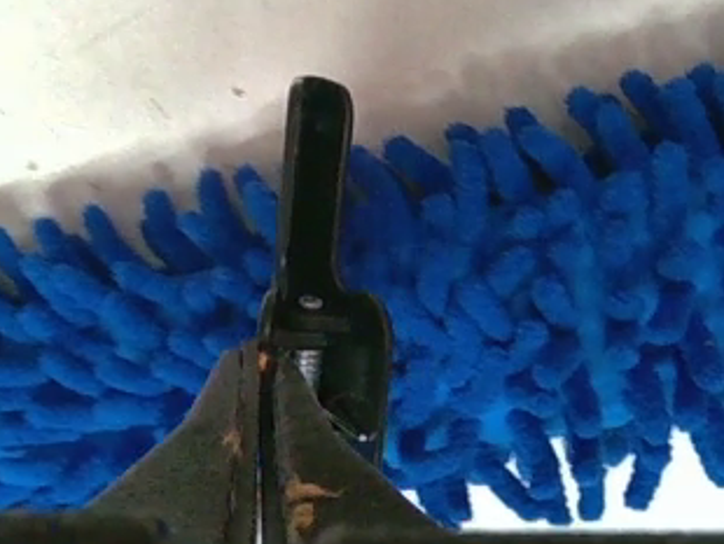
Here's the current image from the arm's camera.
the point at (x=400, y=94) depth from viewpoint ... 0.218 meters
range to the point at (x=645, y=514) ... 0.251 meters
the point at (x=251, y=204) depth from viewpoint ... 0.205 meters
